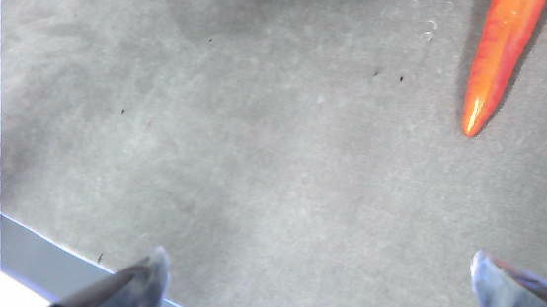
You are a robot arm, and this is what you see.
Would a move to the left bring the gripper in line with the carrot at (502, 40)?
[A] No
[B] Yes
=> A
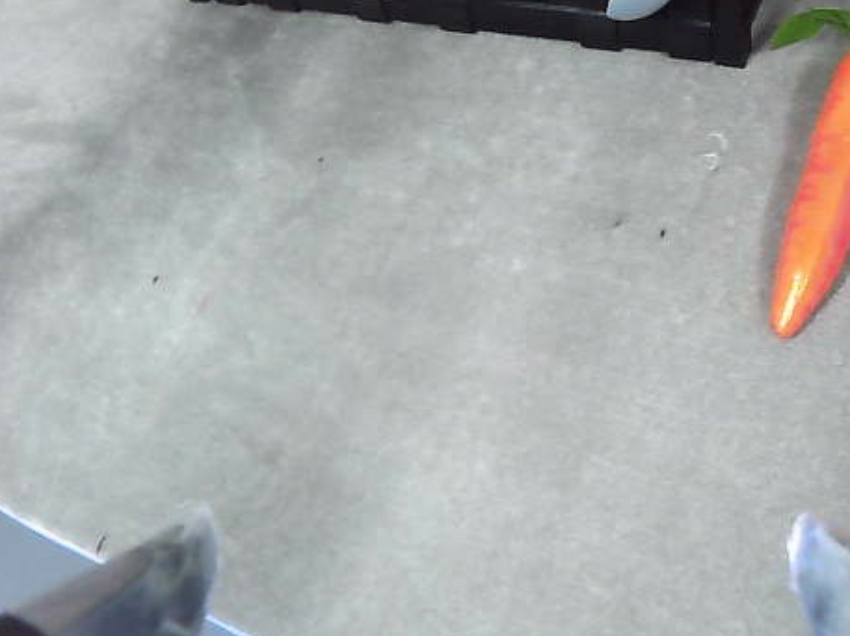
Would a move to the left bring the gripper in line with the carrot at (849, 175)?
[A] No
[B] Yes
=> A
